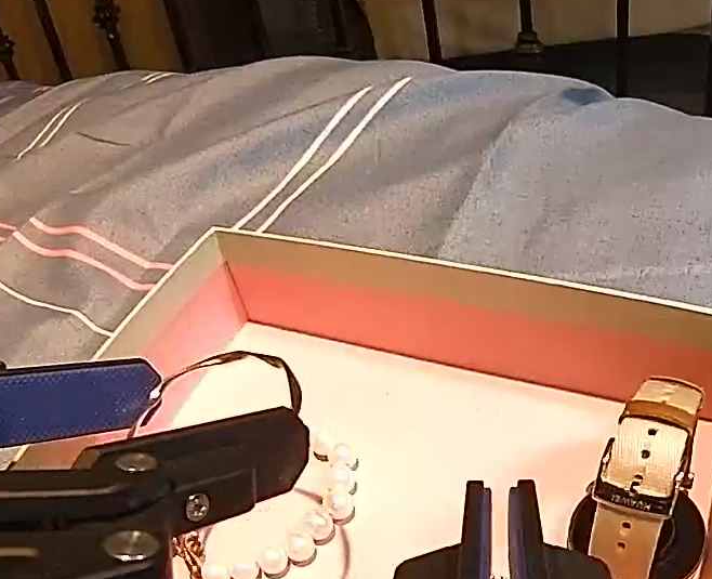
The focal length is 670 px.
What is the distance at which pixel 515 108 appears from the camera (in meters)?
0.360

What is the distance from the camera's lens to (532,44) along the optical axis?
28.86 inches

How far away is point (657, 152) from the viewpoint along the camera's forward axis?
0.309m

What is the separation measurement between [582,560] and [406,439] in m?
0.130

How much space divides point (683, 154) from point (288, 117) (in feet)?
0.702

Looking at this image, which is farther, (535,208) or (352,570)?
(535,208)

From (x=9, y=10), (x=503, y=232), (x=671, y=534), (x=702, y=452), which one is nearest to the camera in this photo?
(x=671, y=534)

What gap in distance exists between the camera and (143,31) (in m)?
0.851

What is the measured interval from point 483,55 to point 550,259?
100.8cm

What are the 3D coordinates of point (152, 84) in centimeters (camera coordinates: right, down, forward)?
(-16.8, -16.2, 50.0)

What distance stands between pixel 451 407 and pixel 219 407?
0.090 m

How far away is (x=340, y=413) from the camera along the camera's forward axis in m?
0.236

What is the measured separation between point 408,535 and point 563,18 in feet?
3.632

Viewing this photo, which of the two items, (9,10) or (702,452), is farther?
(9,10)

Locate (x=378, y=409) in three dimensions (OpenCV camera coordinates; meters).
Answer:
(0.007, 0.042, 0.234)

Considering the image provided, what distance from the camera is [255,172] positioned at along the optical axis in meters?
0.356

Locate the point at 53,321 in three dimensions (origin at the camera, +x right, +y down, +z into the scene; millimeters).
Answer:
(-149, 14, 303)

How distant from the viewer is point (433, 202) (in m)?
0.309

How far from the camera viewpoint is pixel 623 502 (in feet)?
0.441

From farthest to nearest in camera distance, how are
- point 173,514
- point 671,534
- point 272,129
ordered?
1. point 272,129
2. point 671,534
3. point 173,514

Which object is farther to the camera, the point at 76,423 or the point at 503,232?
the point at 503,232

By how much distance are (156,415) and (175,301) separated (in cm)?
4.3

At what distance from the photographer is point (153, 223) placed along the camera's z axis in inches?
13.45
